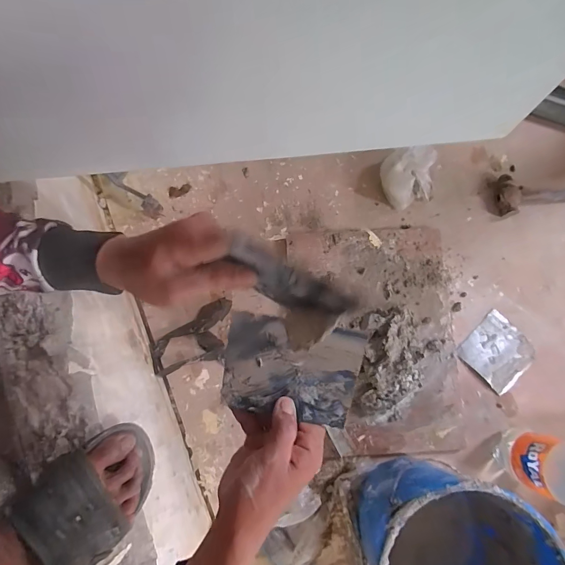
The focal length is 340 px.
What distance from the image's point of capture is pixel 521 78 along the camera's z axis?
0.400 metres

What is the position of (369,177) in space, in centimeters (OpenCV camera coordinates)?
(21.4, -25.7, 84.4)

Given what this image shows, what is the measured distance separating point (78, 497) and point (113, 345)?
25.7cm

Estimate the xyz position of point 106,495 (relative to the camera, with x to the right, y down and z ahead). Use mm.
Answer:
(-212, 255, 412)

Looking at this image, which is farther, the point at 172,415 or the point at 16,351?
the point at 172,415

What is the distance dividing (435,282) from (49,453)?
0.771 meters

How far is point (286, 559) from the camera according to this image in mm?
629

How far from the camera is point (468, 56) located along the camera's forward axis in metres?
0.378

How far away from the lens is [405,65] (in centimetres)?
39.6

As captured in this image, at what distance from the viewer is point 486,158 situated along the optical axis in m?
0.883

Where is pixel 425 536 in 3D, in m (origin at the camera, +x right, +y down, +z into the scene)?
(0.277, 0.493, 0.667)

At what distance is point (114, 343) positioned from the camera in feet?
2.017

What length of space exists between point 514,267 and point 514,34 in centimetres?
58.9

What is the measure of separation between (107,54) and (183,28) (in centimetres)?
8.0

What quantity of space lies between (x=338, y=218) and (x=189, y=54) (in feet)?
1.739

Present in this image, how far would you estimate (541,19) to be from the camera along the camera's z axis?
1.118ft

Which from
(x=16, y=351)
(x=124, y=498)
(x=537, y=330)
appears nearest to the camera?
(x=124, y=498)

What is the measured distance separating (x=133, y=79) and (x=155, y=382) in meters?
0.544

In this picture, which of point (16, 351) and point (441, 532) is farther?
point (441, 532)

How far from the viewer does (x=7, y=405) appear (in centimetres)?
46.5

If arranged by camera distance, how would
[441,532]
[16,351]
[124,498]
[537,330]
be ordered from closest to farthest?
[124,498] < [16,351] < [441,532] < [537,330]

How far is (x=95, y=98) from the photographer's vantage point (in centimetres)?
38.5
